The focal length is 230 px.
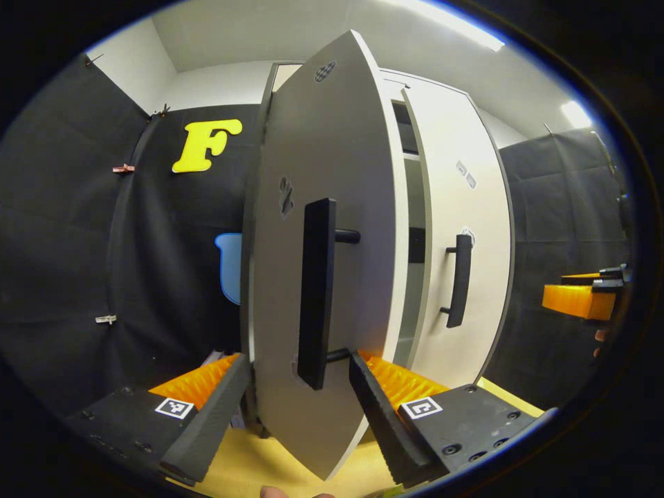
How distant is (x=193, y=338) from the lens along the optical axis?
0.68 meters

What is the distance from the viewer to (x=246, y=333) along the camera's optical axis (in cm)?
32.9

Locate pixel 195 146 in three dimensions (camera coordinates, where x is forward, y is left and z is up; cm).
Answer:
(72.7, 57.0, 51.7)

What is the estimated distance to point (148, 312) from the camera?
617 millimetres

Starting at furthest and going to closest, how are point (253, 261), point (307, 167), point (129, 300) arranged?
1. point (129, 300)
2. point (253, 261)
3. point (307, 167)

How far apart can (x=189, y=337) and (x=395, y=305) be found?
0.88 meters

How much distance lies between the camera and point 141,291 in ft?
2.02

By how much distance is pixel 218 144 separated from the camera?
2.481 ft

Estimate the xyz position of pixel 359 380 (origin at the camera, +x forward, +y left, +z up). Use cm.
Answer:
(11.4, -2.0, -9.1)

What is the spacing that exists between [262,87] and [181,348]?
58.78 inches

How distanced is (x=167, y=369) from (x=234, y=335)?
0.42 m

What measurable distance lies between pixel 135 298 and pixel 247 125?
973mm

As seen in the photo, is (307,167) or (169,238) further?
(169,238)

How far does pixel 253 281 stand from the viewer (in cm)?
33.2

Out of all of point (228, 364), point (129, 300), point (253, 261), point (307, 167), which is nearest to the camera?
point (228, 364)

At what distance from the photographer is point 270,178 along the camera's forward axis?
1.011 ft

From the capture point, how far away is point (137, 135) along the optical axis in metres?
0.59

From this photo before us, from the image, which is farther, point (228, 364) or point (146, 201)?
point (146, 201)

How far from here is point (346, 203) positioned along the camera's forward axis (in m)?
0.17

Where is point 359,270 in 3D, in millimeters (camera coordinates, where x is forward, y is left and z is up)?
(156, -20, -17)

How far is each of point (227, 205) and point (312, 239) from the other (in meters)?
0.73

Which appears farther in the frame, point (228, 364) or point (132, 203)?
point (132, 203)

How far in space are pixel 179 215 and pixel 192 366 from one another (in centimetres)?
72.7
